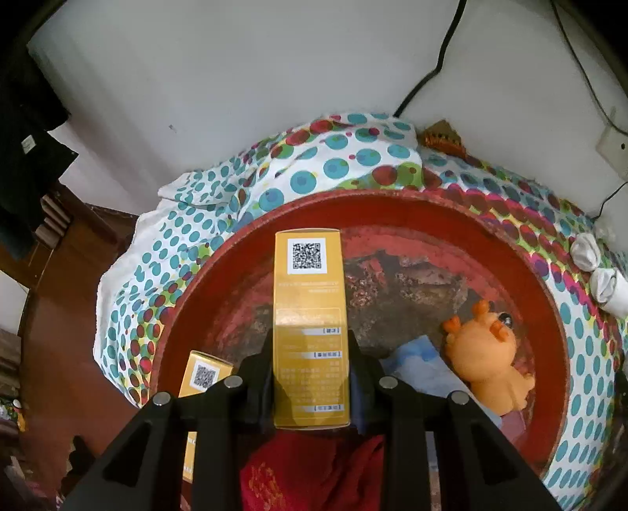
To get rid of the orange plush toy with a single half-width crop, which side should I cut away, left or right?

right

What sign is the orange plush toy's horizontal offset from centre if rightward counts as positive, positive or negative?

positive

